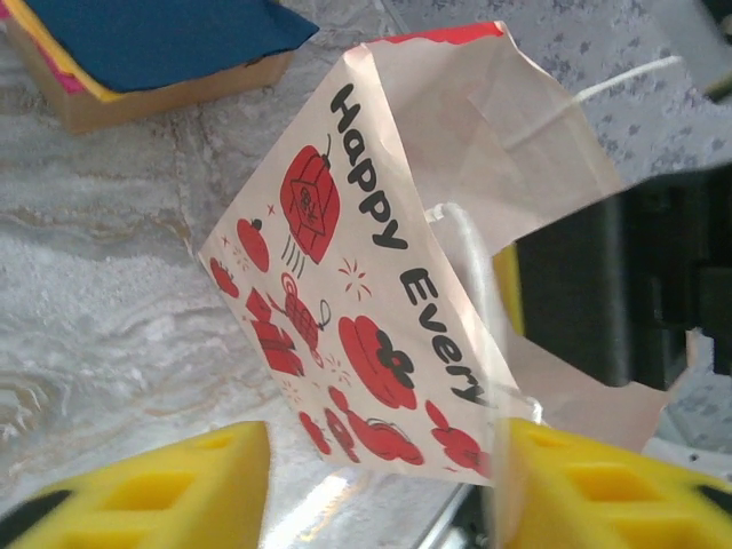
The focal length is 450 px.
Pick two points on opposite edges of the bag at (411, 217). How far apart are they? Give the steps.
Actual size ≈ 31.3 cm
Endpoints: (312, 437), (500, 23)
Apparent size = sqrt((500 - 312)^2 + (437 - 23)^2) = 455 px
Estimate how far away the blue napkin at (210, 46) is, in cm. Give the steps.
Actual size ≈ 18.0 cm
Endpoints: (62, 46), (299, 46)
Apparent size = 299 - 62 = 237 px
Depth = focal length * actual size / apparent size = 450 * 18.0 / 237 = 34.2 cm
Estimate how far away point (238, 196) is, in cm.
27.3
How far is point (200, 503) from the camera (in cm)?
6.1
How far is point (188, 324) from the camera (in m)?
0.357
